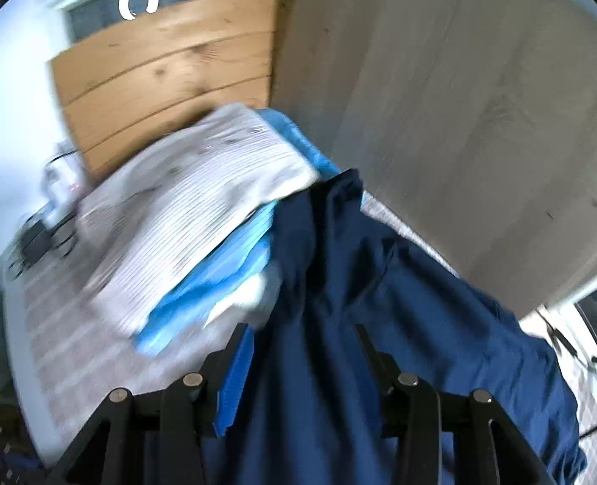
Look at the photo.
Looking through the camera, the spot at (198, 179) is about 11.3 in away.
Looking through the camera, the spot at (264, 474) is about 6.8 in away.
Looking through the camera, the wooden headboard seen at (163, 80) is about 12.9 in away.
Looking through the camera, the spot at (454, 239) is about 13.2 in away.
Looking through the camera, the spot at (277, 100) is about 19.3 in away.
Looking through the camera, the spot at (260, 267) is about 11.0 in away.
